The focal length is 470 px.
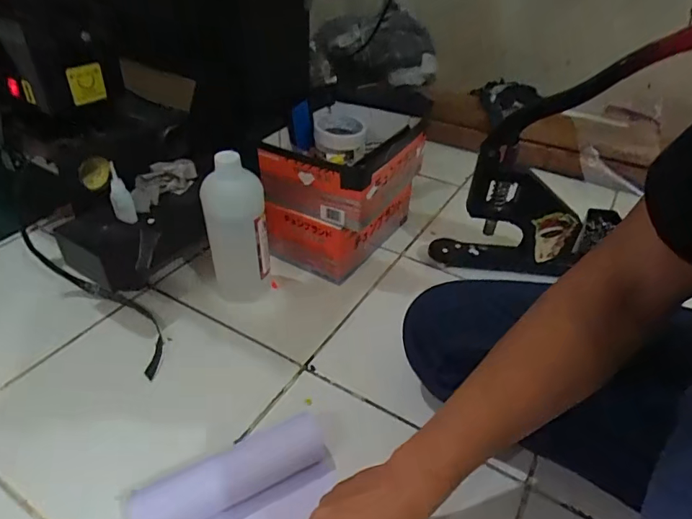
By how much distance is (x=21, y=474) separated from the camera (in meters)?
0.497

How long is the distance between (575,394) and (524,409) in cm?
4.2

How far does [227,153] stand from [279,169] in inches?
4.25

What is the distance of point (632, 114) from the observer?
43.33 inches

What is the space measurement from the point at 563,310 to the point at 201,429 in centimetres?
43.1

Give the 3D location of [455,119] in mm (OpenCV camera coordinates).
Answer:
(262, -337, 1123)

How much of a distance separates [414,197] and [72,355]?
0.668 m

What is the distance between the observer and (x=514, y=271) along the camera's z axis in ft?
2.604

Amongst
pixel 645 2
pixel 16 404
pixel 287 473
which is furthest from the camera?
pixel 645 2

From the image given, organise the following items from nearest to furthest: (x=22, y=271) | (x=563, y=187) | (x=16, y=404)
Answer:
(x=16, y=404) → (x=22, y=271) → (x=563, y=187)

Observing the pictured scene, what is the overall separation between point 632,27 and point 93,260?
5.339 ft

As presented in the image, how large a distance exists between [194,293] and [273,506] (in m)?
0.367

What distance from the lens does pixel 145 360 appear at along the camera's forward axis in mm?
648

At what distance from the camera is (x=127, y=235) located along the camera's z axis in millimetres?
625

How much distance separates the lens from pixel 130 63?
3.208 ft

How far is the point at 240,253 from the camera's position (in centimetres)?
71.0

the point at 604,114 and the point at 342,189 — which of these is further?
the point at 604,114

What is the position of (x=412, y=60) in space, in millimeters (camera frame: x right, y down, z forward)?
(178, -529, 1247)

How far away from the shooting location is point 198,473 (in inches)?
18.71

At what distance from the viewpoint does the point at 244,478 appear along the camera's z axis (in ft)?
1.595

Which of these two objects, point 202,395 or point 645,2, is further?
point 645,2

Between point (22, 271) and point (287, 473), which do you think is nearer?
point (287, 473)

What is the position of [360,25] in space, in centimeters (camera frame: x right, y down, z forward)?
(3.5, -57.8, 115.7)
